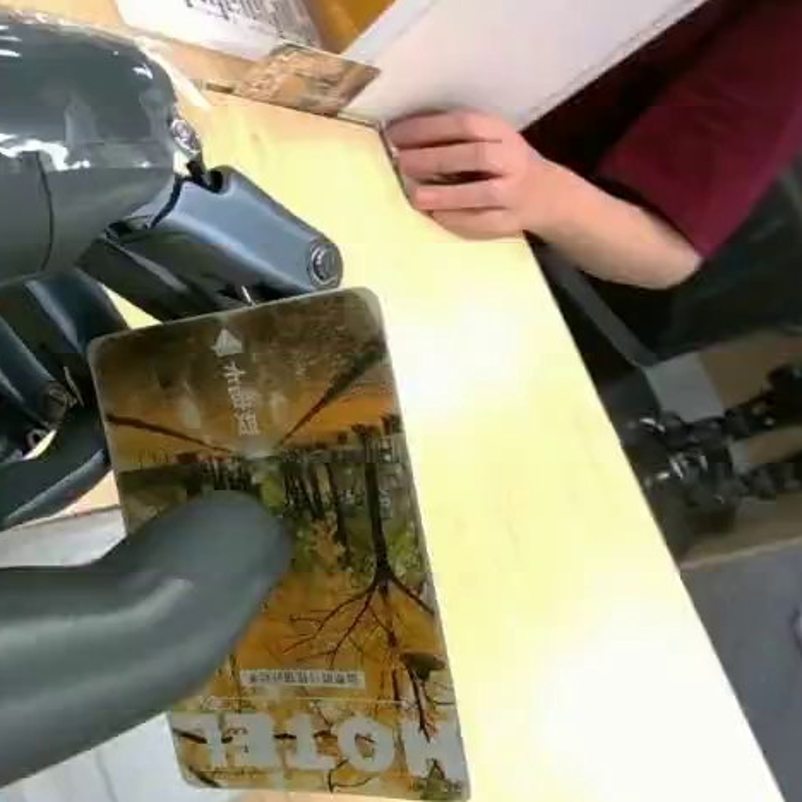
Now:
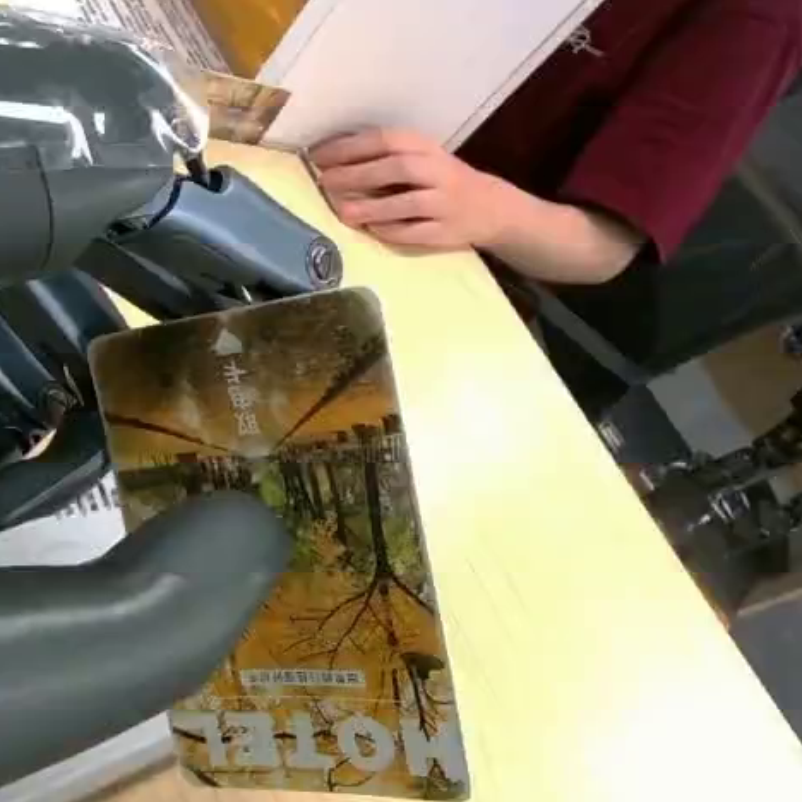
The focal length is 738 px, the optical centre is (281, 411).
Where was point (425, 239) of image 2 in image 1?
[489, 227]
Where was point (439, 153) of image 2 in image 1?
[514, 140]
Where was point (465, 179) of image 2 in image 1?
[533, 168]
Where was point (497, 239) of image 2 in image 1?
[553, 230]
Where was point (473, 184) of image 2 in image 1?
[540, 174]
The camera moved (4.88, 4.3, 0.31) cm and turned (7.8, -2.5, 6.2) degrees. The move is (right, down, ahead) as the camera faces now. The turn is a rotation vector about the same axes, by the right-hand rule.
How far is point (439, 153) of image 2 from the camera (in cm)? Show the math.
Same point in image 1: (514, 140)
Lens distortion: small
Corrected for the turn = (514, 140) rotated by (-7.8, 2.5, -6.2) degrees = (515, 222)
Parallax in x = 515 − 439 = 76 px
Pixels from centre = 515 − 281 = 234 px
Depth = (focal length × move right − pixels from centre × move ahead) / parallax = (738 × 4.88 − 234 × 0.31) / 76 = (3601.44 − 72.54) / 76 = 3528.9 / 76 = 46.4 cm
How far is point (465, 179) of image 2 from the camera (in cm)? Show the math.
Same point in image 1: (533, 168)
Lens distortion: small
Corrected for the turn = (533, 168) rotated by (-7.8, 2.5, -6.2) degrees = (537, 246)
Parallax in x = 537 − 465 = 72 px
Pixels from centre = 537 − 281 = 256 px
Depth = (focal length × move right − pixels from centre × move ahead) / parallax = (738 × 4.88 − 256 × 0.31) / 72 = (3601.44 − 79.36) / 72 = 3522.08 / 72 = 48.9 cm
